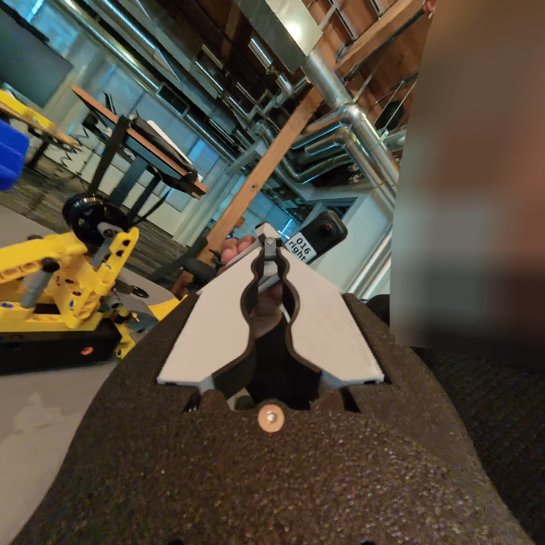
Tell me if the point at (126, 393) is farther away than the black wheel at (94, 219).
no
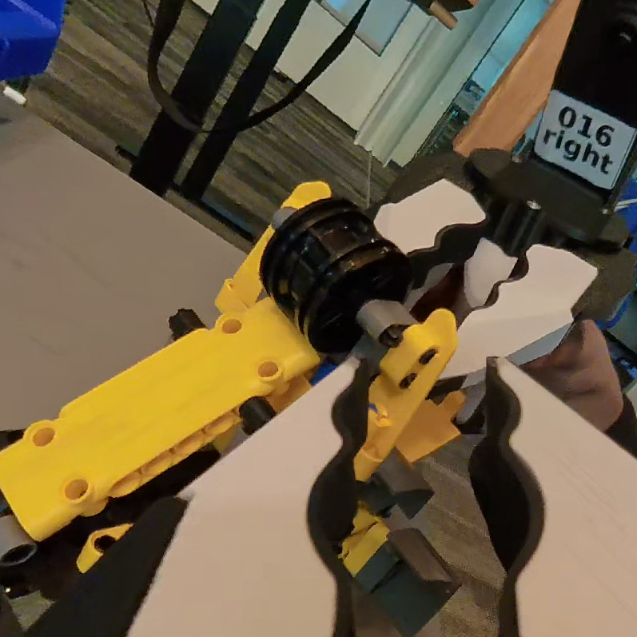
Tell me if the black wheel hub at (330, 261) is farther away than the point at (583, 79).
no
